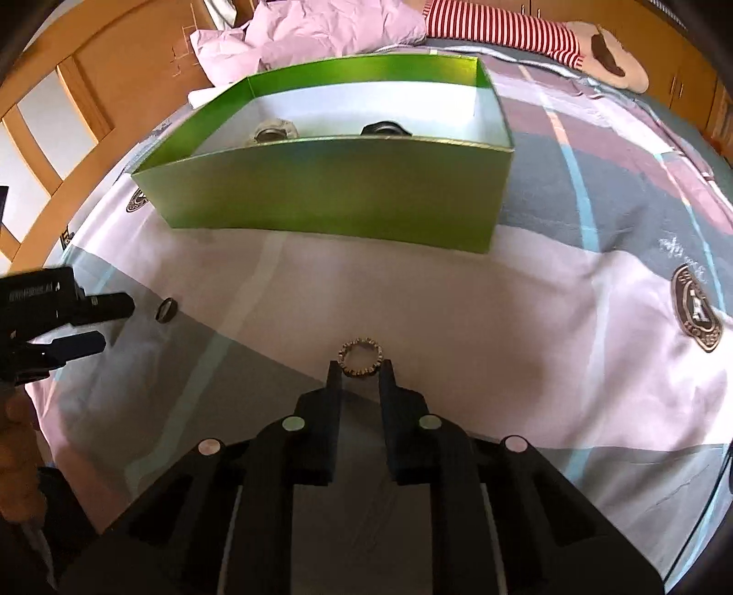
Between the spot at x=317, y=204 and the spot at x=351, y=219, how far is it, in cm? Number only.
2
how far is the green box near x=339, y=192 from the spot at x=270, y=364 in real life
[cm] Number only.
10
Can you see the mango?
No
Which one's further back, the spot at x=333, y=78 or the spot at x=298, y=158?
spot at x=333, y=78
